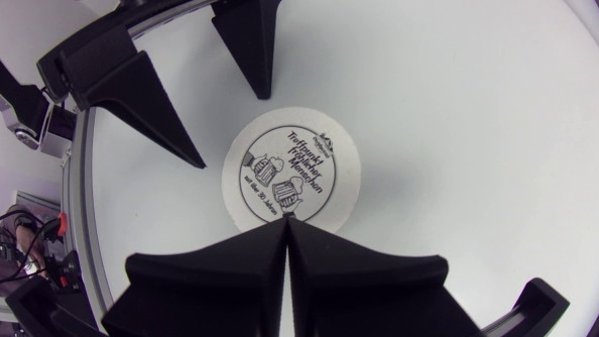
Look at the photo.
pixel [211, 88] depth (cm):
19.8
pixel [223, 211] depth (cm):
16.5
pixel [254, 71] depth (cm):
15.4
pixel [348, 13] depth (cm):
17.3
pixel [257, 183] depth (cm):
16.1
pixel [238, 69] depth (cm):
19.3
